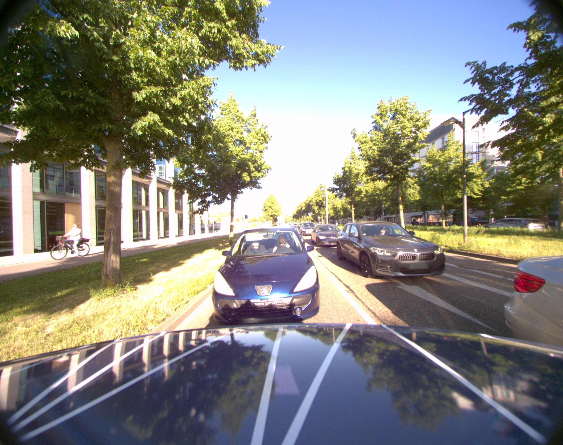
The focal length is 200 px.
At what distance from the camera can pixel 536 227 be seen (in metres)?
17.7

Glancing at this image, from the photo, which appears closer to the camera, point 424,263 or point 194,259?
point 424,263

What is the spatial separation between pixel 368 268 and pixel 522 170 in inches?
857

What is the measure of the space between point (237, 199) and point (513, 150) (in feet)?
47.2

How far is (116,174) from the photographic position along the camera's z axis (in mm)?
4271

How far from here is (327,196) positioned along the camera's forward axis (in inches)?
1546

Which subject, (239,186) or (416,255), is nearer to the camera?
(416,255)

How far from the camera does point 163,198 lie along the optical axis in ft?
97.4

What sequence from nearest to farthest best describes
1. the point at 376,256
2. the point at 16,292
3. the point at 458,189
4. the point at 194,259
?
the point at 376,256, the point at 16,292, the point at 194,259, the point at 458,189

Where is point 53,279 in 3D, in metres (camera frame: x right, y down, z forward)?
(-7.44, 1.78, 6.41)

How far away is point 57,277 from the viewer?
7055 millimetres

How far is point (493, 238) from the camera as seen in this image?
1342 centimetres

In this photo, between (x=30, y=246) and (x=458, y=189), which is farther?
(x=458, y=189)

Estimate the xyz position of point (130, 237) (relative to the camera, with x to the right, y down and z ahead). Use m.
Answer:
(-14.38, 1.18, 18.66)

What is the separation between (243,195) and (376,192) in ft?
112

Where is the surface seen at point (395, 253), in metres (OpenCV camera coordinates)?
(2.69, 0.70, 4.73)

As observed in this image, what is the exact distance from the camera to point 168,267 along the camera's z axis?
7.79 meters

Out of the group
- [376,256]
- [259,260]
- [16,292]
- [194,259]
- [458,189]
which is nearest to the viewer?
[259,260]

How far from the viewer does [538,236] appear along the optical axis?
13662 millimetres

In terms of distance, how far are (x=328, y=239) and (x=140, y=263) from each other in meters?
9.35

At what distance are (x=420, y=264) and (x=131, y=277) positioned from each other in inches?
329

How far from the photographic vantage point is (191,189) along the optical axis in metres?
13.5

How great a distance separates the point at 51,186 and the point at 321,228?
19.6 m
